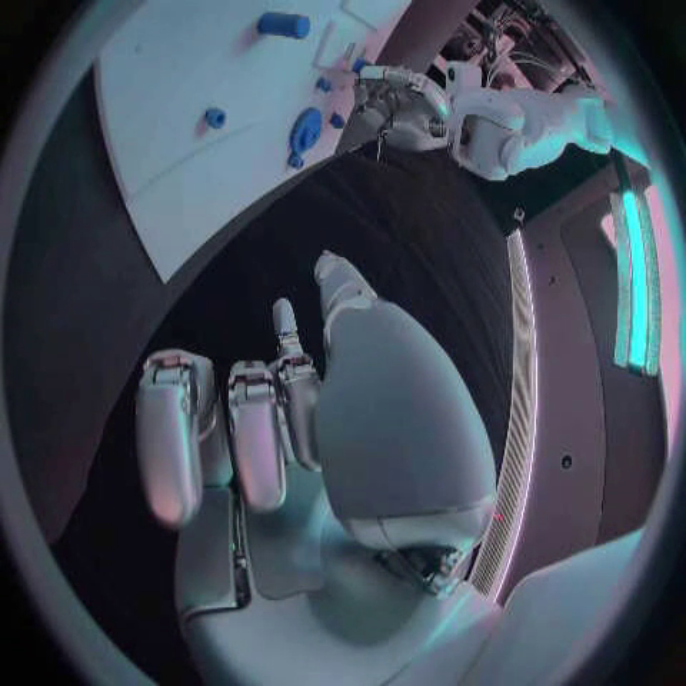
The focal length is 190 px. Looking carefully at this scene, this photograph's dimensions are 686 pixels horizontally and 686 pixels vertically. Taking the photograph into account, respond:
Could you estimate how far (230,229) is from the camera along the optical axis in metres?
0.250

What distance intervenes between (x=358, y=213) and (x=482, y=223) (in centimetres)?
170.3

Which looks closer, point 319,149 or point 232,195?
point 232,195

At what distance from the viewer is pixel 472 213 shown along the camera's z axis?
1.452 metres

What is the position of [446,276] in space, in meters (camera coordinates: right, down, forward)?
(0.630, -0.303, 0.986)

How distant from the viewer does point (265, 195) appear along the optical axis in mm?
268

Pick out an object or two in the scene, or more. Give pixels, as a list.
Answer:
- board (172, 116)

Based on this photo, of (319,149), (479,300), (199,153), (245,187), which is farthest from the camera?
(479,300)

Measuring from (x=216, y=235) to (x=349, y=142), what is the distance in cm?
37.0

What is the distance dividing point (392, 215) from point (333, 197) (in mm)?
333

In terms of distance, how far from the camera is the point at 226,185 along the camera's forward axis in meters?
0.179

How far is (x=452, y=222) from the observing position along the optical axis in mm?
1177

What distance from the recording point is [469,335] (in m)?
0.994

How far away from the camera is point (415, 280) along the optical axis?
85.1 cm

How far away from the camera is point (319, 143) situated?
0.282m

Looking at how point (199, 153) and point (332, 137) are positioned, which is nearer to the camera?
point (199, 153)

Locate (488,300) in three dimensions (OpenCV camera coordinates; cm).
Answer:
(115.2, -25.3, 119.9)

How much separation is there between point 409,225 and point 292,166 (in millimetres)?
852
